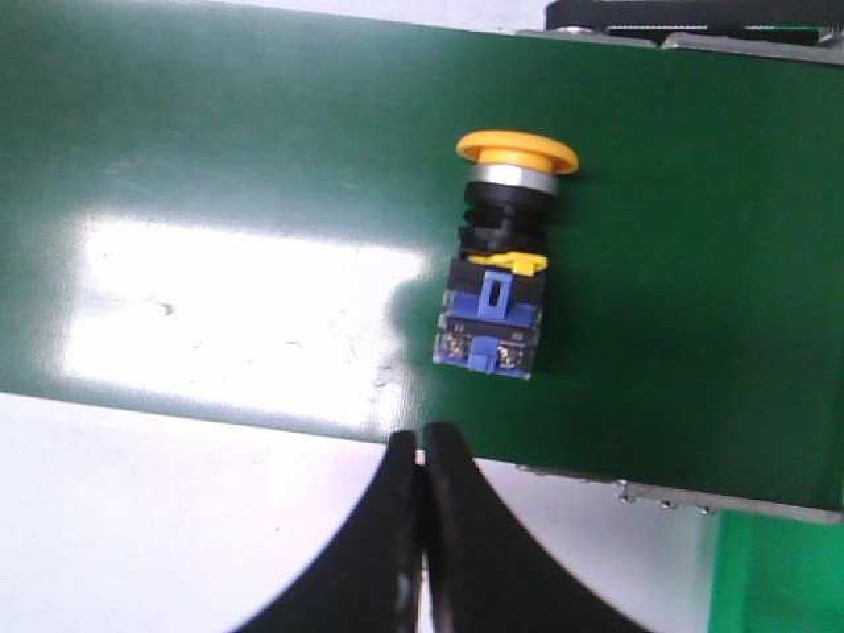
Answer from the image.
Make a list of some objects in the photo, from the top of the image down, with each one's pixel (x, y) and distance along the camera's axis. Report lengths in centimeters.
1. dark green metal tray: [222, 212], 21.8 cm
2. black plastic part: [500, 218], 19.4 cm
3. black plastic part: [464, 276], 18.9 cm

